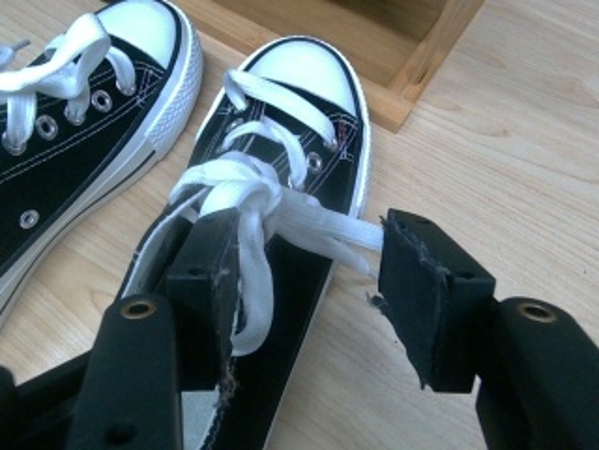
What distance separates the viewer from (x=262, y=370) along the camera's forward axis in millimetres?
162

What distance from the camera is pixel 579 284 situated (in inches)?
9.00

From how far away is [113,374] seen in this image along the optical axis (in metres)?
0.06

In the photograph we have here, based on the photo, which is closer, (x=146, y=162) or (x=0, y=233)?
(x=0, y=233)

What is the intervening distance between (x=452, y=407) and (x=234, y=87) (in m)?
0.18

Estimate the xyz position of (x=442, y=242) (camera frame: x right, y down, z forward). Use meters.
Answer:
(0.031, 0.004, 0.090)

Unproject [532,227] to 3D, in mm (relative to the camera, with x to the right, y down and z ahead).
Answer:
(132, 2, 241)

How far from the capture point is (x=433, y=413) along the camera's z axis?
18.8 centimetres

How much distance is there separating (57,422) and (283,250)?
12.7 cm

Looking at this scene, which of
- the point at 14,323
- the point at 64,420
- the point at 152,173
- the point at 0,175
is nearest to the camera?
the point at 64,420

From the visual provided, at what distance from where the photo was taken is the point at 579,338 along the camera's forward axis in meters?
0.07

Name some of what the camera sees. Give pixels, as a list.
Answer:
- white laces (249, 199)

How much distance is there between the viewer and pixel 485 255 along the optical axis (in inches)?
9.00

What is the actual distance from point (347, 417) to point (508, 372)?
0.434ft

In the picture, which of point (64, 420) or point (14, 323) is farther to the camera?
point (14, 323)

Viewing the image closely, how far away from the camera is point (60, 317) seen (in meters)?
0.18

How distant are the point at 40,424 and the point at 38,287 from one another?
15.6 centimetres

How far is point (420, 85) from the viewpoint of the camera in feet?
0.88
